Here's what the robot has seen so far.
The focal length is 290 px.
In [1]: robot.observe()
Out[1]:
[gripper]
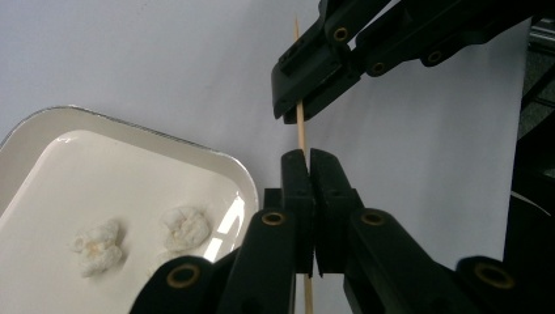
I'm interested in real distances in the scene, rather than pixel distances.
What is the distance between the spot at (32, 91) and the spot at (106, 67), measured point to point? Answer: Best guess: 5.1 cm.
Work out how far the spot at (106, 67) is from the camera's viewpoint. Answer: 19.6 cm or so.
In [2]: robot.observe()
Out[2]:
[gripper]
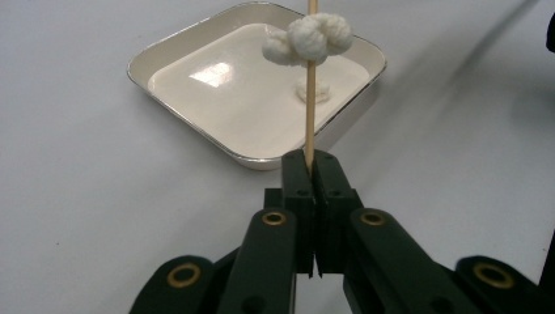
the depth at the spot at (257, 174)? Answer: About 16.7 cm.
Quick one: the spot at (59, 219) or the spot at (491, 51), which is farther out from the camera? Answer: The spot at (491, 51) is the farther one.
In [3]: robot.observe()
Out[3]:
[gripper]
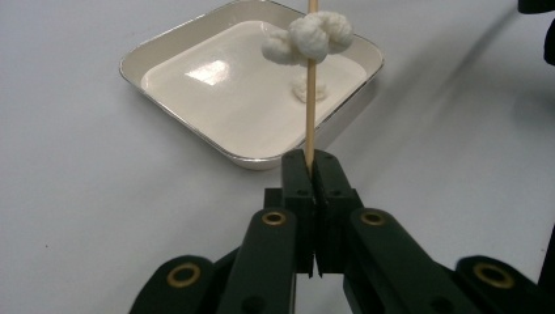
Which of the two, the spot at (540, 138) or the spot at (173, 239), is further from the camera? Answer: The farther one is the spot at (540, 138).
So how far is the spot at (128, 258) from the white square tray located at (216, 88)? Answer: Just about 12.6 cm.
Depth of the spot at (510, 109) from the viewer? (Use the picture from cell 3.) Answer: Looks like 20.2 cm.
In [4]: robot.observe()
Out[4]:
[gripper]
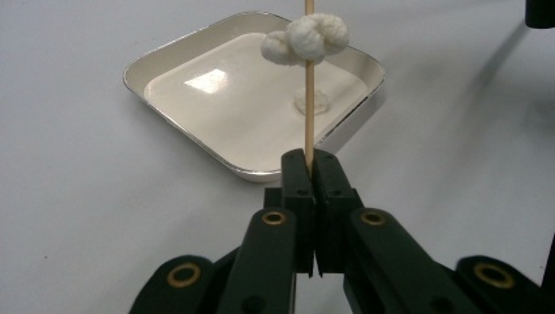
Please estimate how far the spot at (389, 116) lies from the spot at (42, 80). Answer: It comes to 26.6 cm.
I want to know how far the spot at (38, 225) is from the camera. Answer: 14.4 cm or so.
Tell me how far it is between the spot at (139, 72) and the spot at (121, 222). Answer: Straight line: 11.6 cm.
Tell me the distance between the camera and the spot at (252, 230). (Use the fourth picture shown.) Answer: Roughly 6.7 cm from the viewpoint.
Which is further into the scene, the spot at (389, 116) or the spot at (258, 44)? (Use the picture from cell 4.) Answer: The spot at (258, 44) sits farther back.
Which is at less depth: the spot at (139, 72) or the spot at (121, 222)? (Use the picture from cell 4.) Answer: Should be the spot at (121, 222).
